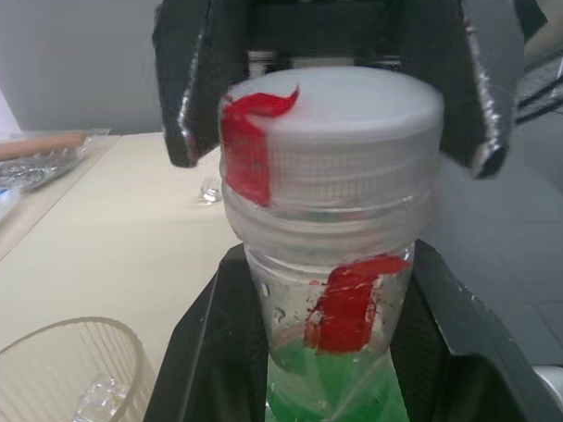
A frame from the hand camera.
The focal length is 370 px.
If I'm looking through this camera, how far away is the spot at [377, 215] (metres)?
I'd say 0.051 m.
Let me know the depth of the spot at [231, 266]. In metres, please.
Close to 0.066 m.
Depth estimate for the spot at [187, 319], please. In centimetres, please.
Somewhere near 6.2 cm.
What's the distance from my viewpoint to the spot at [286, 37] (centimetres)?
8.5 cm, roughly.
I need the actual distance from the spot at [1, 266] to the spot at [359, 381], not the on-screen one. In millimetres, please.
That's roughly 383 mm.
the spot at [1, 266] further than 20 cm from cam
yes
